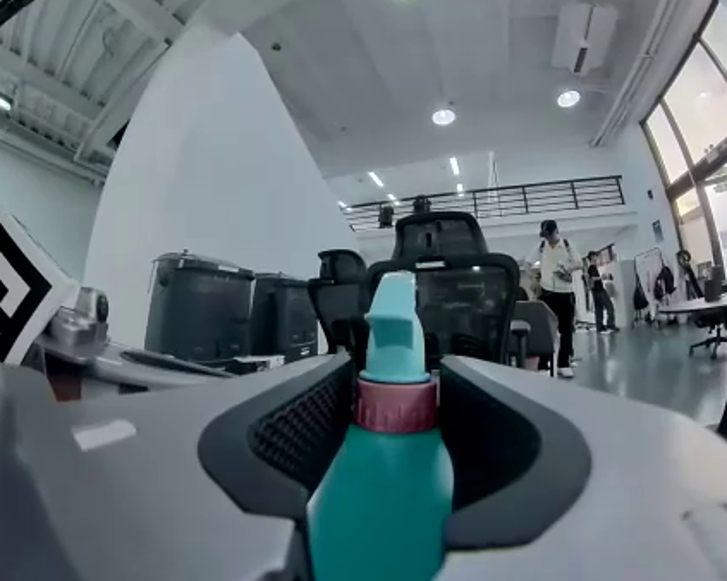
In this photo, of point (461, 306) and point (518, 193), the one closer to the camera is point (461, 306).
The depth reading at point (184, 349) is 1.3 meters.
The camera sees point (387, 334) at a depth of 0.1 meters.
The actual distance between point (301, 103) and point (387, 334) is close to 6.6 meters.
